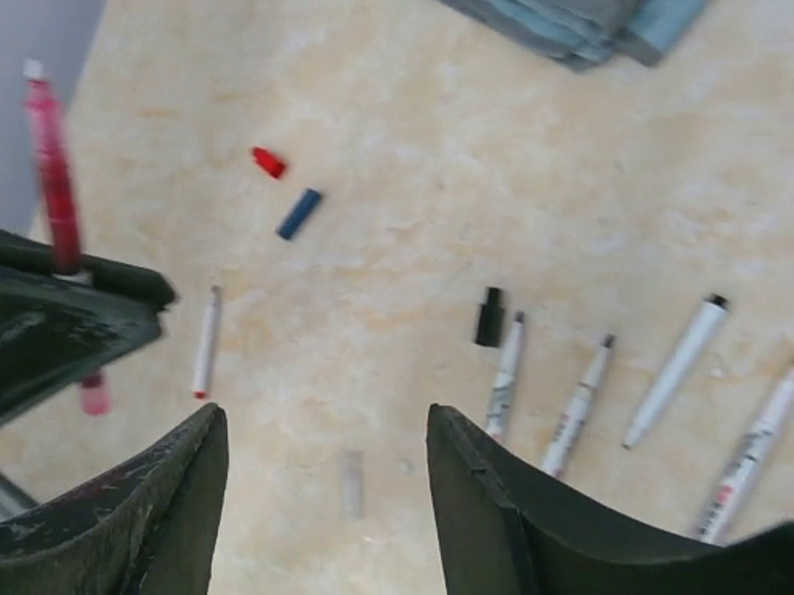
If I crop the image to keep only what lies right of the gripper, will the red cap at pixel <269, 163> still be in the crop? no
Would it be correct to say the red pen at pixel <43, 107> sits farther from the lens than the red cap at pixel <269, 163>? no
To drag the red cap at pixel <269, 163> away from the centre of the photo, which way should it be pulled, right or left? left
